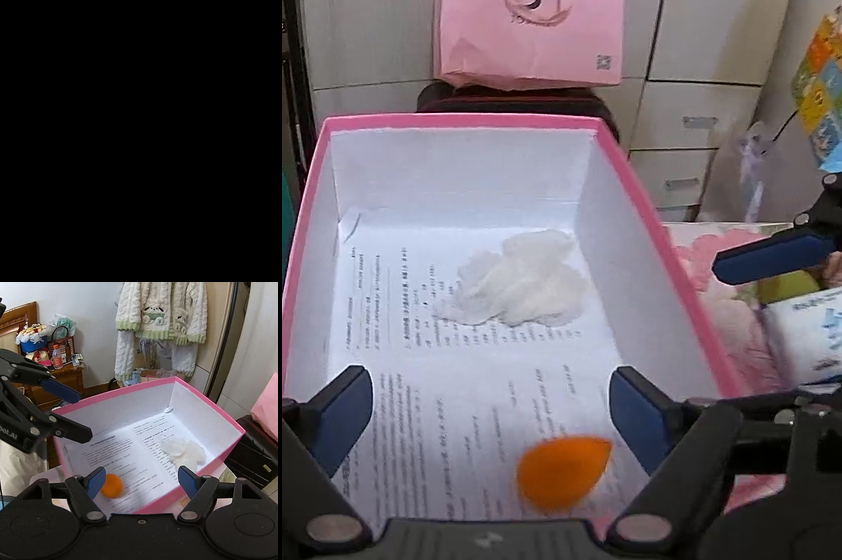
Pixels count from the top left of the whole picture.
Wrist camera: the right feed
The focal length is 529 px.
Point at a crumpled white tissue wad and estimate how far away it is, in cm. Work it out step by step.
Position in the image: (521, 280)
Edge pixels: (459, 280), (589, 276)
Size in the image = √((589 − 459)² + (280 − 276)²) = 130 px
Physical size ≈ 9.9 cm
Distance from the camera = focal length × physical size ÷ size in the image = 529 × 9.9 ÷ 130 = 40.3 cm
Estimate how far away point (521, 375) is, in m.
0.33
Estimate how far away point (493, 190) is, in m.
0.40
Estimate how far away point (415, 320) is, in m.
0.36
